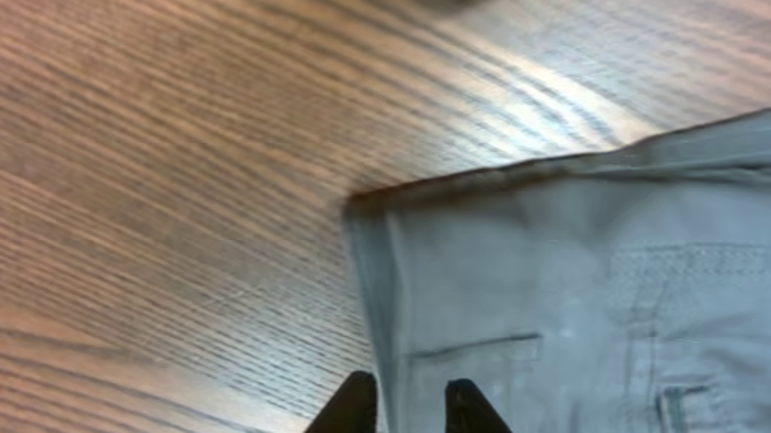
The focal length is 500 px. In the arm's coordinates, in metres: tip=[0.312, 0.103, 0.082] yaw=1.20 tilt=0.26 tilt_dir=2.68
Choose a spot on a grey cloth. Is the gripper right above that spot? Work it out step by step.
Grey cloth: pixel (650, 284)
Where the gripper would land: (407, 262)
Error right in the picture ≈ 0.094 m
Error up in the picture ≈ -0.008 m
Picture right, in the arm's axes = (cos(yaw), sin(yaw)) = (cos(1.20), sin(1.20)) = (0.362, 0.932)
Picture up, in the arm's axes = (-sin(yaw), cos(yaw)) = (-0.932, 0.362)
Move = error right · picture right + error up · picture up = 0.094 · (0.362, 0.932) + (-0.008) · (-0.932, 0.362) = (0.041, 0.085) m
Goal = tip + move = (0.312, 0.103) + (0.041, 0.085) = (0.353, 0.188) m
Distance to move = √(0.041² + 0.085²) = 0.094 m
Lined up (within 0.02 m)? 0.094 ≥ 0.02, so no
